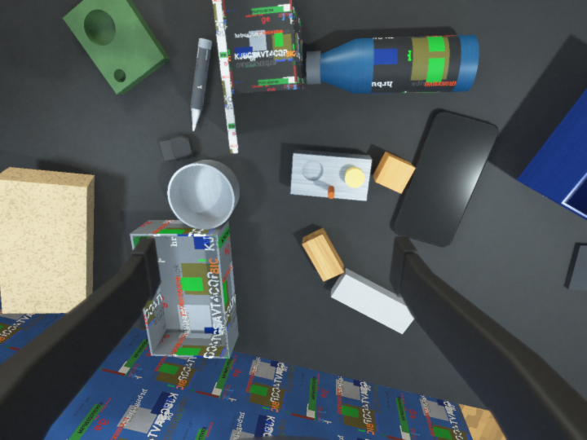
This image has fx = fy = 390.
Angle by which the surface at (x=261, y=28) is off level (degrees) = 0
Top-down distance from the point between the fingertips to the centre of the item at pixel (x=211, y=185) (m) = 0.122
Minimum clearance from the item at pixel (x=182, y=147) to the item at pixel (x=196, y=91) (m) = 0.009
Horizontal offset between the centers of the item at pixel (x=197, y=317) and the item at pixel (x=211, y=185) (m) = 0.122
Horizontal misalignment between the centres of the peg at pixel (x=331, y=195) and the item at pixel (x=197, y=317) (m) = 0.212
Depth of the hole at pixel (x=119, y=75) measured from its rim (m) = 0.010
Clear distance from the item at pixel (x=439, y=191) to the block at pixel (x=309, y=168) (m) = 0.041
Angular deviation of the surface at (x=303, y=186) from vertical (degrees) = 90
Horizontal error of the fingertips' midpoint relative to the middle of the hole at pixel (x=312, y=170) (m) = 0.010
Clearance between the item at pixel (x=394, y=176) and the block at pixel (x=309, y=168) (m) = 0.006
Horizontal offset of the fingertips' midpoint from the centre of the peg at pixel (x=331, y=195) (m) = 0.037
